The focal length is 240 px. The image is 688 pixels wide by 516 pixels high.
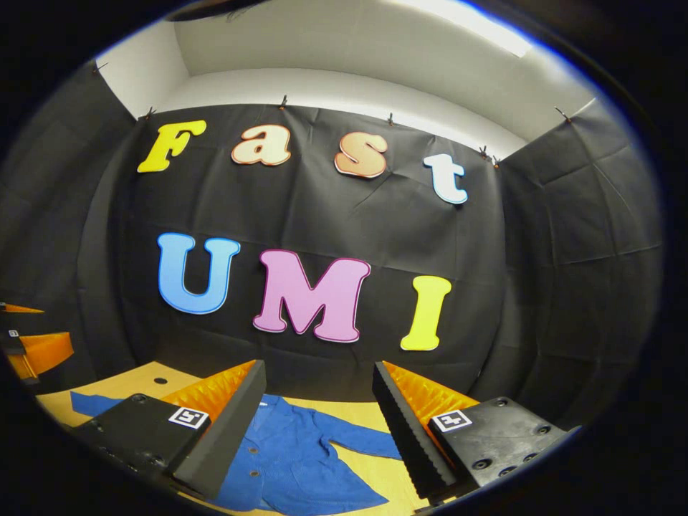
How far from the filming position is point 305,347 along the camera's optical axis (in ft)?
2.205

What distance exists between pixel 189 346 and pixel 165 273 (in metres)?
0.306

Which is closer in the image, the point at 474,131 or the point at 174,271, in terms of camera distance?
the point at 174,271

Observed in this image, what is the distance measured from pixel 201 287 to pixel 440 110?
1.574 m

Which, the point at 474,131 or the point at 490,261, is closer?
the point at 490,261

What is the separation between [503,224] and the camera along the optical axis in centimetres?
86.5

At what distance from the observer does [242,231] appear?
675 millimetres

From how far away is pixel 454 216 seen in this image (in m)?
0.810

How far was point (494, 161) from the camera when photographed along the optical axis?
95.5 centimetres

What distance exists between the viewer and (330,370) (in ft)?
2.242

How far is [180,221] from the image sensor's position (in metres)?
0.629

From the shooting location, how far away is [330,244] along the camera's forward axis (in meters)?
0.704

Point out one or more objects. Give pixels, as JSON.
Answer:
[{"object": "brighter strip", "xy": [469, 18]}]

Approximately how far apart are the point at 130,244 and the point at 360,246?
850 millimetres

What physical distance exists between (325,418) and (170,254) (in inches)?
31.52

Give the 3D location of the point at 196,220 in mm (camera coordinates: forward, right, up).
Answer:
(644, -488, 149)

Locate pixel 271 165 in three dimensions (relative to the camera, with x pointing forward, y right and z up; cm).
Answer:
(71.7, -24.7, 37.0)
